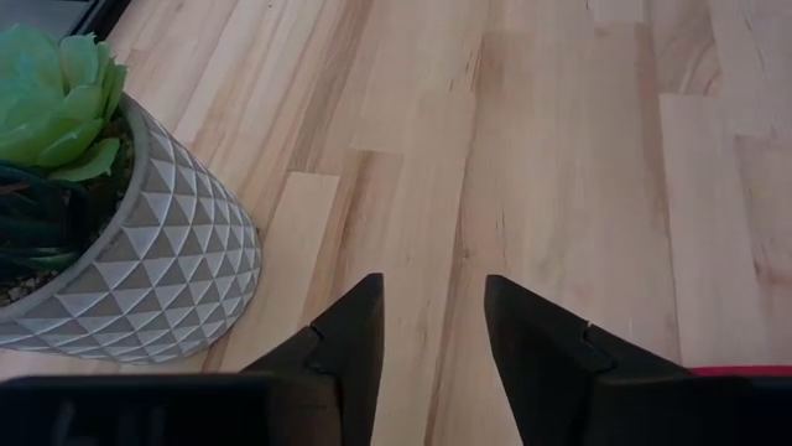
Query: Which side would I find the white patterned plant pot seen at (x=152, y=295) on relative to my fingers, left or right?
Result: left
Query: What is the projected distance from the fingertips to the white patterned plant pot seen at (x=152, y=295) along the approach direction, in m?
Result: 0.073
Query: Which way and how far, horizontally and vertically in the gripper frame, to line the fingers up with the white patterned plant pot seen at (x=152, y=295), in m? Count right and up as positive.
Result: -0.130, -0.042
